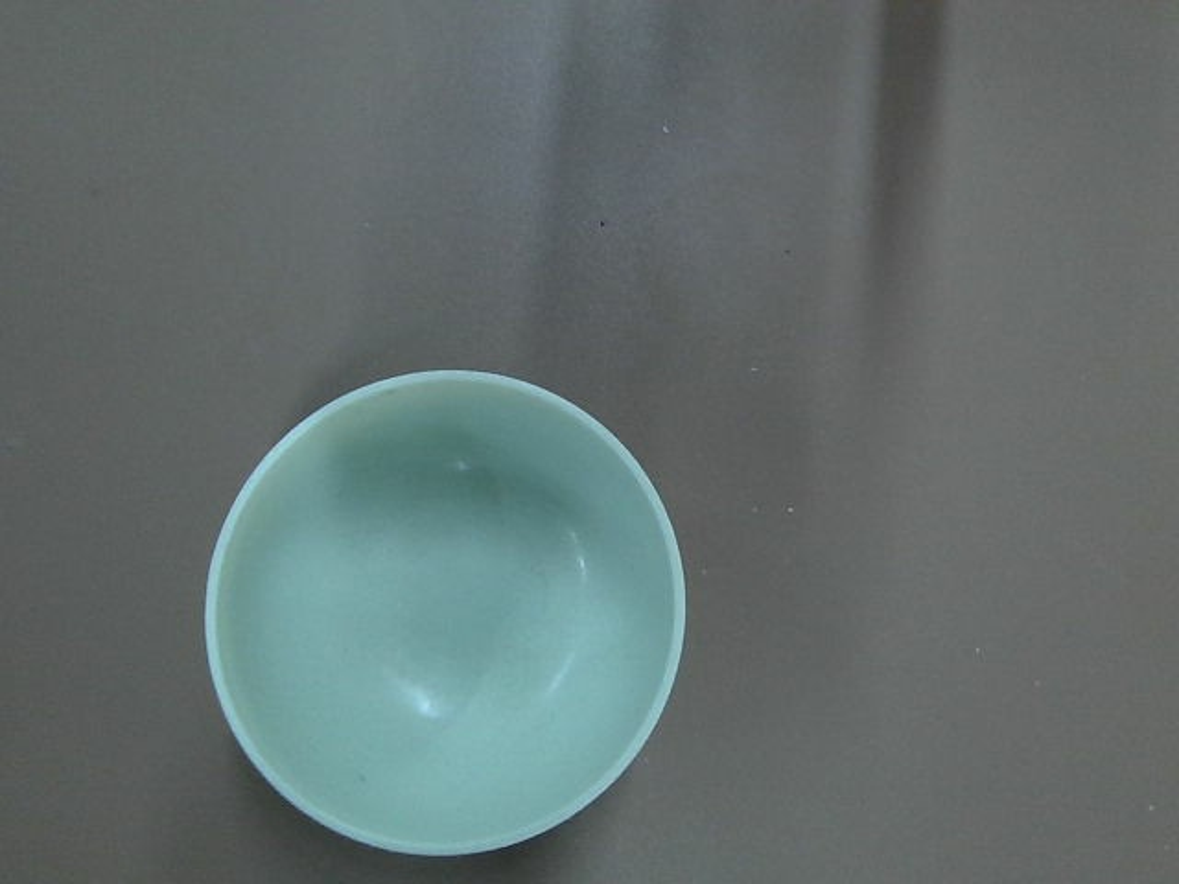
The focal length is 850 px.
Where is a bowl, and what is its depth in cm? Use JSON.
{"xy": [444, 606], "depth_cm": 29.1}
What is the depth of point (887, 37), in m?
0.332
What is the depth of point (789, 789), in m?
0.296
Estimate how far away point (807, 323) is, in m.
0.316
